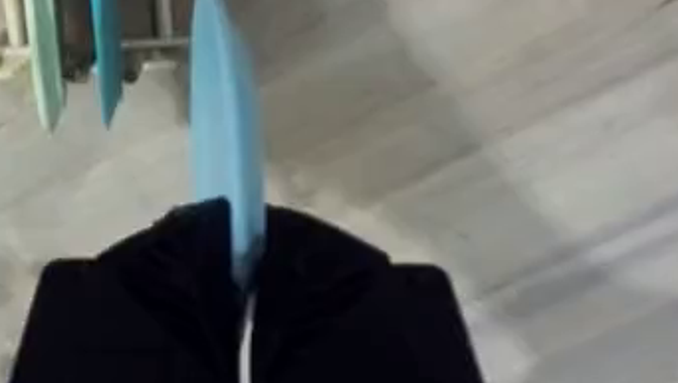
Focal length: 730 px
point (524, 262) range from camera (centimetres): 45.7
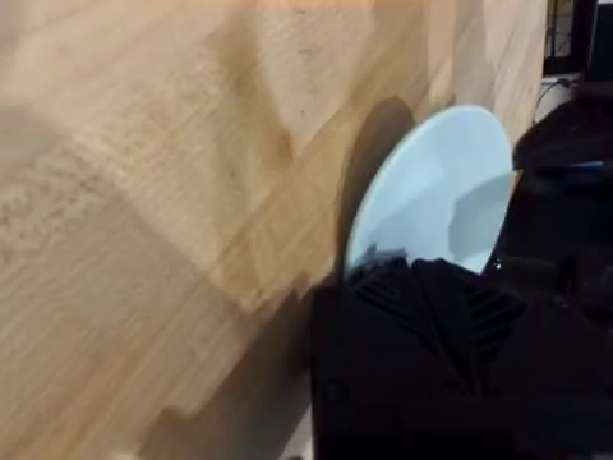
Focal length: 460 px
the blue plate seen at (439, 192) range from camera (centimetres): 20.4
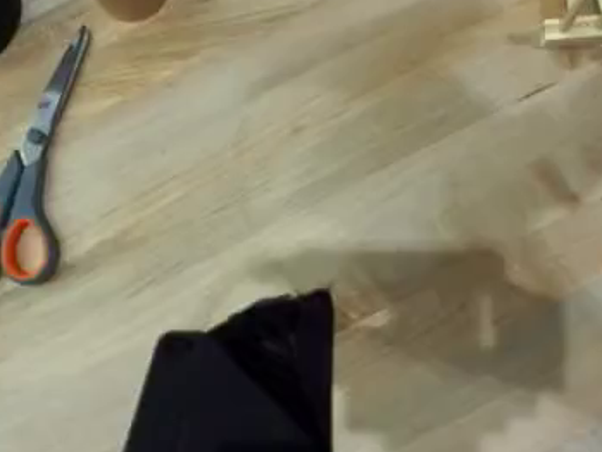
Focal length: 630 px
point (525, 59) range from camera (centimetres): 46.3
